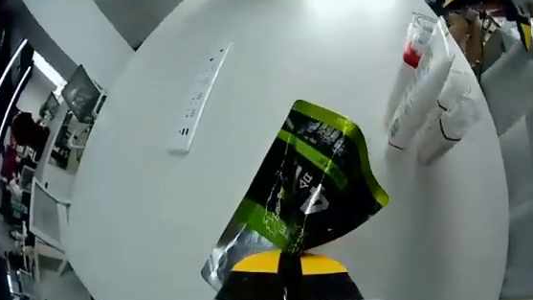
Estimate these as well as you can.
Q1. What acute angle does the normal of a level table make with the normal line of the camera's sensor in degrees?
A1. 30

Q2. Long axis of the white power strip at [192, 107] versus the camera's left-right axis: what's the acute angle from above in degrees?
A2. 78

